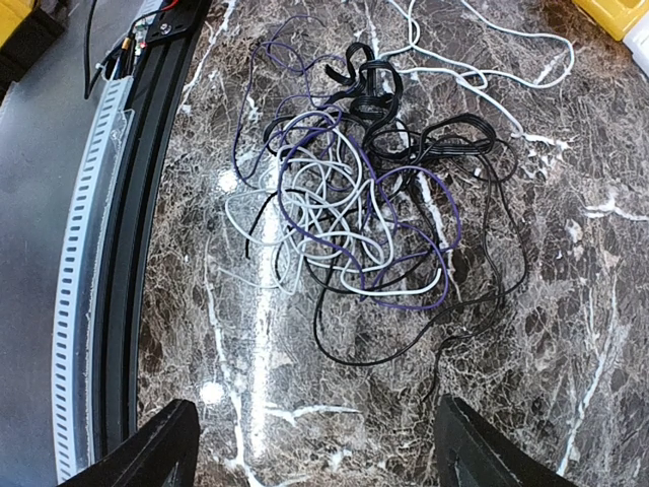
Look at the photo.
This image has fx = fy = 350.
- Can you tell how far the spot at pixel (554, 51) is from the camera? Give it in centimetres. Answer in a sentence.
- From where the picture was taken, the spot at pixel (554, 51) is about 22.3 cm away.
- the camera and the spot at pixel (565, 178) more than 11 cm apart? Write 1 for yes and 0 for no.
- 1
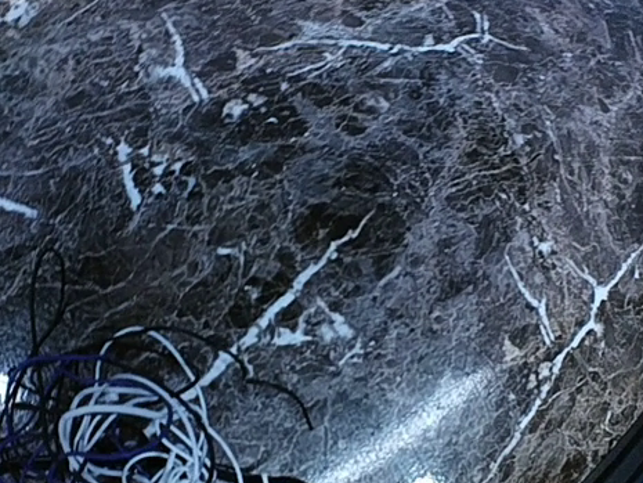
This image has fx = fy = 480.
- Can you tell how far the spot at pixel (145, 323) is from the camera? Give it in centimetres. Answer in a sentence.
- From where the picture was taken, the spot at pixel (145, 323) is about 22.2 cm away.
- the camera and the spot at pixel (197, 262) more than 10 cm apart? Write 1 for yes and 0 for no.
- 1
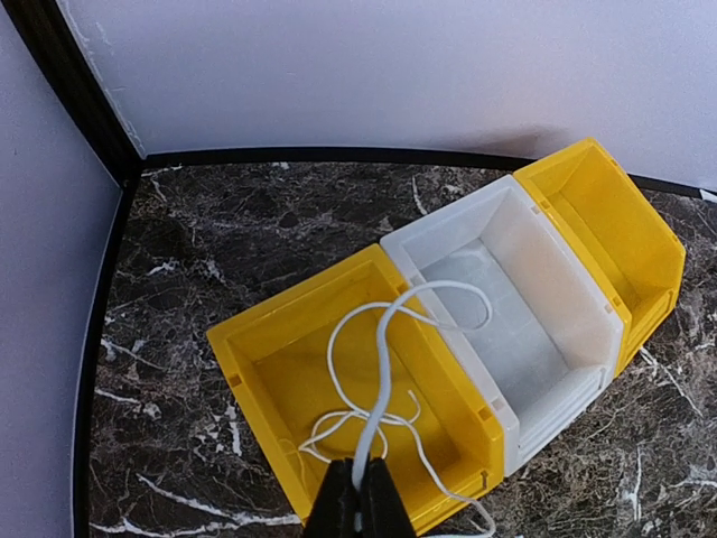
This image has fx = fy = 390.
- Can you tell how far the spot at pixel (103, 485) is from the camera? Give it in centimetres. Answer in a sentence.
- From where the picture was taken, the spot at pixel (103, 485) is about 23.6 cm away.
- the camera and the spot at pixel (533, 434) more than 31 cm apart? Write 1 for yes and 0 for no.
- 0
